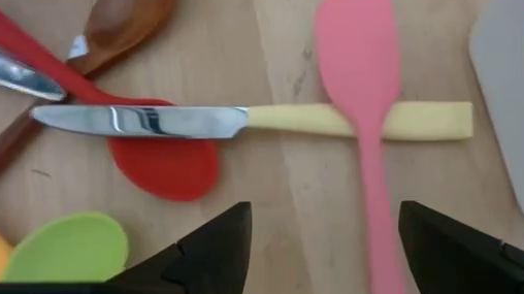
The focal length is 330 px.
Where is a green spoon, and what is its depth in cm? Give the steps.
Position in the image: (74, 252)
Opposite edges: (17, 247), (127, 247)
Size in pixels = 127 - 17 = 110 px
True size ≈ 5.4 cm
Depth = focal length * true size / size in pixels = 330 * 5.4 / 110 = 16.2 cm
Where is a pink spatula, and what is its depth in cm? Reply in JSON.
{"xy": [356, 30], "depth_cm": 16.7}
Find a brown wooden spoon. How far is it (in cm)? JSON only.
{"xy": [133, 6], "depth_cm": 18.7}
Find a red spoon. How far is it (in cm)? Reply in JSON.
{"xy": [170, 166], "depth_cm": 16.7}
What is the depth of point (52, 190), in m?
0.182
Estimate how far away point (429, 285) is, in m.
0.087
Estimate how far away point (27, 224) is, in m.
0.179
